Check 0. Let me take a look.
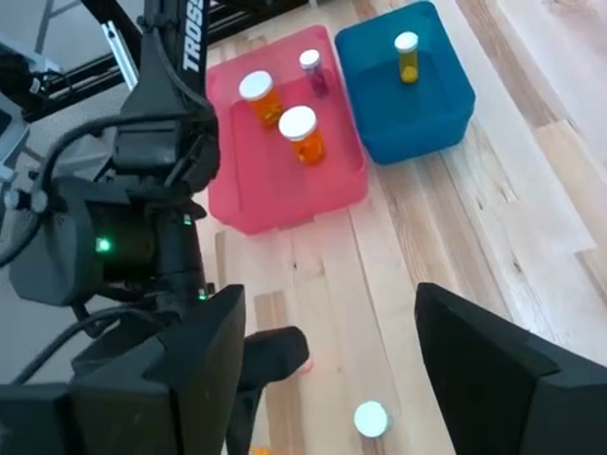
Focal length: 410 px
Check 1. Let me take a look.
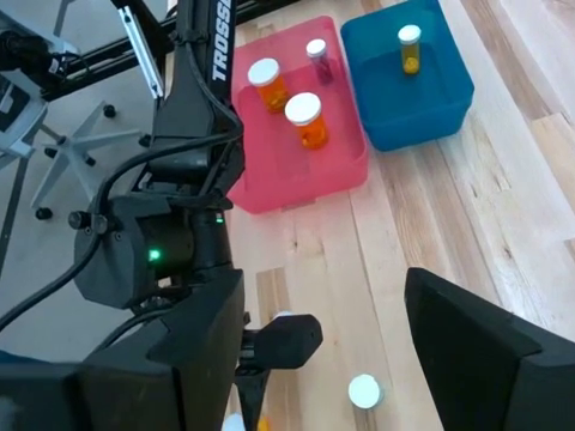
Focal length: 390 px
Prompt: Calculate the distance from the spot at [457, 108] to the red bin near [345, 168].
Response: 137mm

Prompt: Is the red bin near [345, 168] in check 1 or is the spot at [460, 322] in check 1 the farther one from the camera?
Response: The red bin near [345, 168] in check 1

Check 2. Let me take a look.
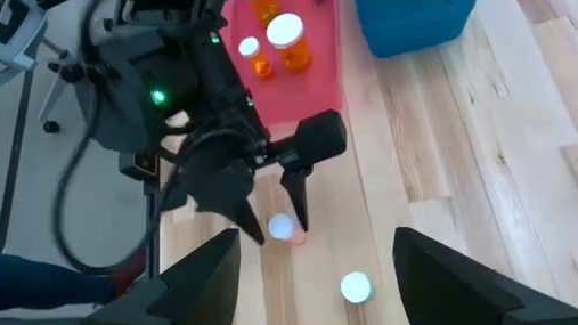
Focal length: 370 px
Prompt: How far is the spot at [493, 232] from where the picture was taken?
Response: 371mm

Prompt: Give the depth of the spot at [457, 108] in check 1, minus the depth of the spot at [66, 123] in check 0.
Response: -1688mm

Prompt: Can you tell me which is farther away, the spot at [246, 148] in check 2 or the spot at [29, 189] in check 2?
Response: The spot at [29, 189] in check 2

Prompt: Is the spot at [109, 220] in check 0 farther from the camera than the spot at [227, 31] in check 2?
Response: No

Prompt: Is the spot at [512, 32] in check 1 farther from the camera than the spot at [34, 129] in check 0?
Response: No

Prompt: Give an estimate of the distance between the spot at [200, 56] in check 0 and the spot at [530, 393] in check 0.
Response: 321mm

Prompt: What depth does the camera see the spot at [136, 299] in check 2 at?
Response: 64mm

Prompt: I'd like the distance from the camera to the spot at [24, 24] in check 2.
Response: 1400mm

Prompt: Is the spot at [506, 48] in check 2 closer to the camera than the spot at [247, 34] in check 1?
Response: Yes

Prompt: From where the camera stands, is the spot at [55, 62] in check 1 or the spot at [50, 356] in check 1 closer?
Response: The spot at [55, 62] in check 1

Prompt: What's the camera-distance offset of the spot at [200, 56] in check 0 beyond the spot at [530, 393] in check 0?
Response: 255mm

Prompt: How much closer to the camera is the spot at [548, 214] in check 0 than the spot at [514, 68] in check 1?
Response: 70mm

